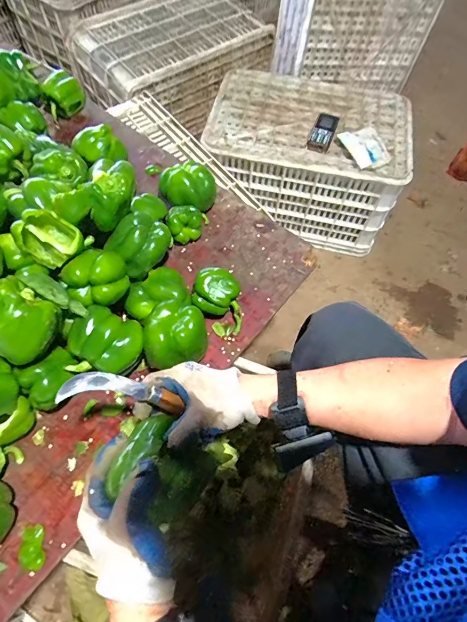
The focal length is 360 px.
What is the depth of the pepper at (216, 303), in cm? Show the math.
Opposite edges: (219, 267), (219, 336)
True size: about 10.7 cm
Size in the image = 336 - 267 = 69 px
Distance = focal length * true size / size in the image = 360 * 10.7 / 69 = 55.8 cm
